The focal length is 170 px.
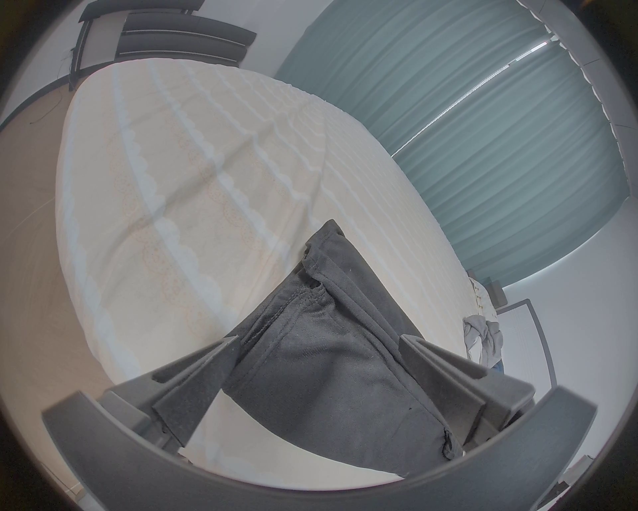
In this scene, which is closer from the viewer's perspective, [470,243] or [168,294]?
[168,294]

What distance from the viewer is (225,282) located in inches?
4.82

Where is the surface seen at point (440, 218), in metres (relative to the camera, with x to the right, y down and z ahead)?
(1.094, -0.337, 1.333)

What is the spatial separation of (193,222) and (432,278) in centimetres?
53.1

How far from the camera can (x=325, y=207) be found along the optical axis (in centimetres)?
25.1

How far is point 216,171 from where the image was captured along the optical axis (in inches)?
6.13

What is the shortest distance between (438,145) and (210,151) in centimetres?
161.0

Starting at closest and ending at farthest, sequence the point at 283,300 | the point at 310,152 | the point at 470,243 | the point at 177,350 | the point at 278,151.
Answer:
the point at 177,350, the point at 283,300, the point at 278,151, the point at 310,152, the point at 470,243

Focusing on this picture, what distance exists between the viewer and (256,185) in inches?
7.23

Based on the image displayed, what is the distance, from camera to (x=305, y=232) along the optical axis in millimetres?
201

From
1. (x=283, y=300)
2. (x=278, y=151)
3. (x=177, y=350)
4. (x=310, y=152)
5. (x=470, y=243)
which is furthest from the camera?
(x=470, y=243)

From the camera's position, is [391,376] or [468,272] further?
[468,272]

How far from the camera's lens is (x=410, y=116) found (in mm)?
1056

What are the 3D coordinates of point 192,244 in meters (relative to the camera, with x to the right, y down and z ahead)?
(-0.099, -0.009, 0.117)

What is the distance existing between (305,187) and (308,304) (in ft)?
0.544

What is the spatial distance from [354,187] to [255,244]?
10.71 inches

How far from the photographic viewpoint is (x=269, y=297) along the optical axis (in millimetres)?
136

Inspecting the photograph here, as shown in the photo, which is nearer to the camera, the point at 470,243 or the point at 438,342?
the point at 438,342

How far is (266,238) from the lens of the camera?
164mm

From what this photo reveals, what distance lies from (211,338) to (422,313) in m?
0.350

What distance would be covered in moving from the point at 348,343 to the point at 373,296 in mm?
69

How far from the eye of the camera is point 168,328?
0.084 meters

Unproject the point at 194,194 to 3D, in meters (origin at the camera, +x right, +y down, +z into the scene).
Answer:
(-0.114, -0.056, 0.132)
